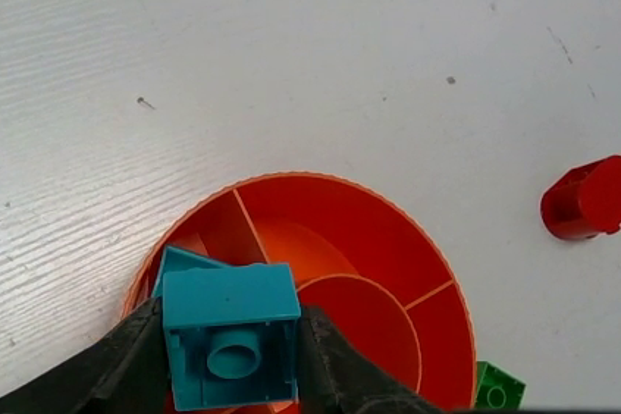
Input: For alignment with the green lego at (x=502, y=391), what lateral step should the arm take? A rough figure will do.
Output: 6 in to the right
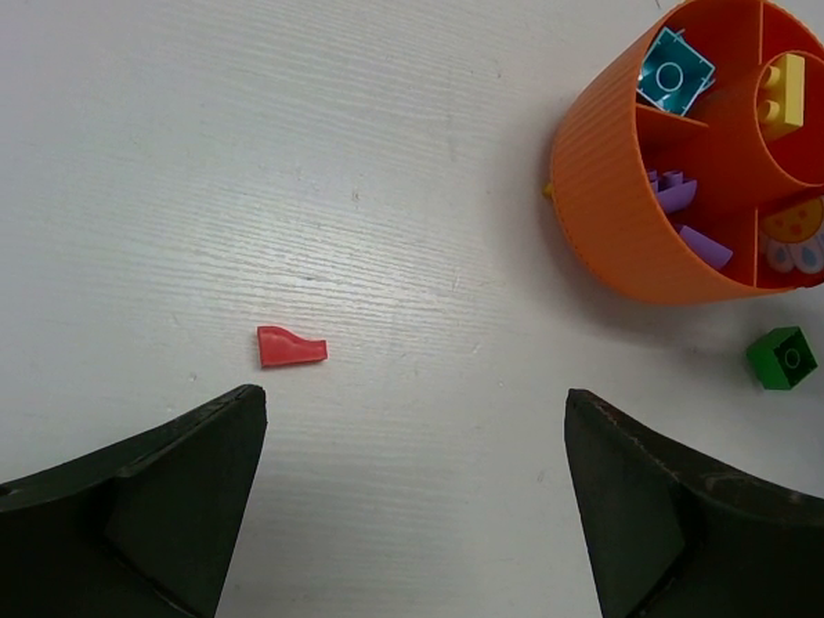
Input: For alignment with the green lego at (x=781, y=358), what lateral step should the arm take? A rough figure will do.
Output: 9 in to the right
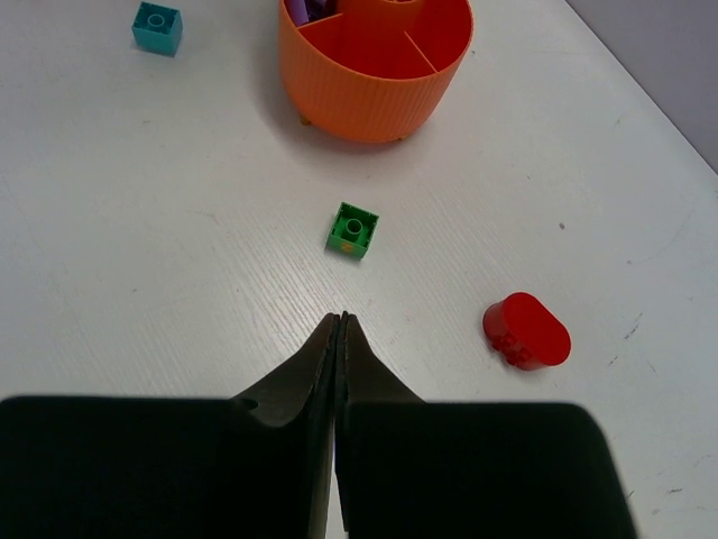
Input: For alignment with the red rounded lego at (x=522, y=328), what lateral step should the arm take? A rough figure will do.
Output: 5 in to the right
